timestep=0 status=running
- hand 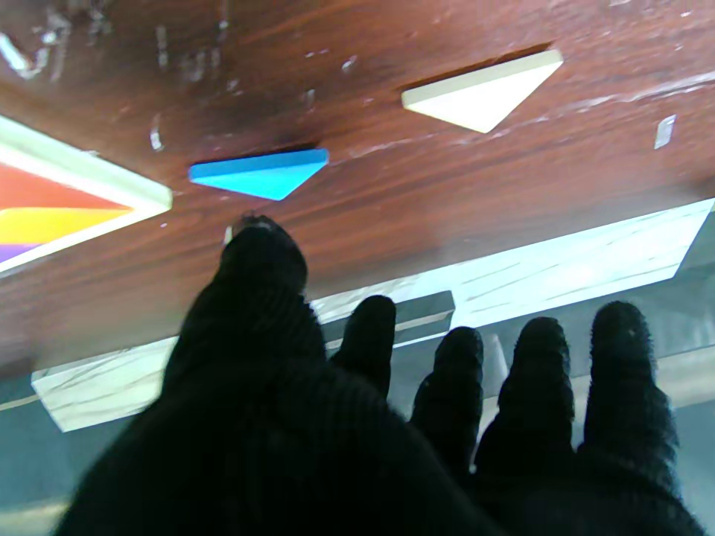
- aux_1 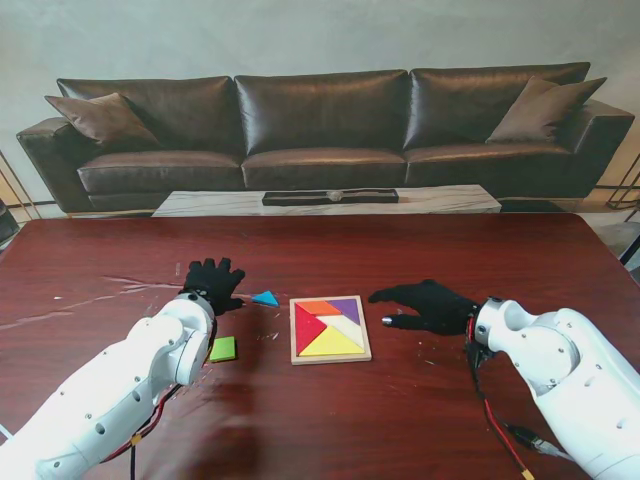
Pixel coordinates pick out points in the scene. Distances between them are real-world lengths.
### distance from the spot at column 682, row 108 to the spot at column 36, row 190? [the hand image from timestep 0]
347 mm

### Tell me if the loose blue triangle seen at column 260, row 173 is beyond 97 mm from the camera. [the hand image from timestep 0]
yes

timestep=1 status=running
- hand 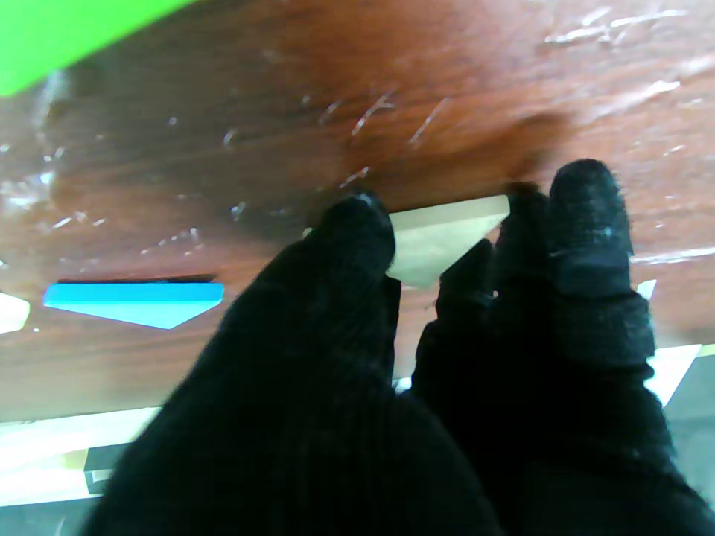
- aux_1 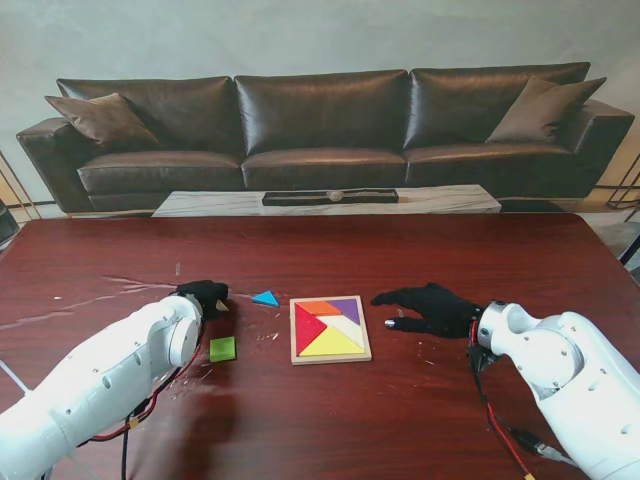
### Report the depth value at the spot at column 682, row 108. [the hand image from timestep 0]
227 mm

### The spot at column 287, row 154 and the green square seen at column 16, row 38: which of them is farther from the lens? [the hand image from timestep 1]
the spot at column 287, row 154

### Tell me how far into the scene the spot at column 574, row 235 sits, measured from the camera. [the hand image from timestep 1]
84 mm

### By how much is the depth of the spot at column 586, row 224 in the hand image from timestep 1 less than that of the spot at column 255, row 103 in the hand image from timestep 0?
92 mm

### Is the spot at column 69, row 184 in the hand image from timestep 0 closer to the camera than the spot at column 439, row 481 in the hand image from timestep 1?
no

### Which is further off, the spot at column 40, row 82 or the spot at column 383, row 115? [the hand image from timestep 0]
the spot at column 383, row 115

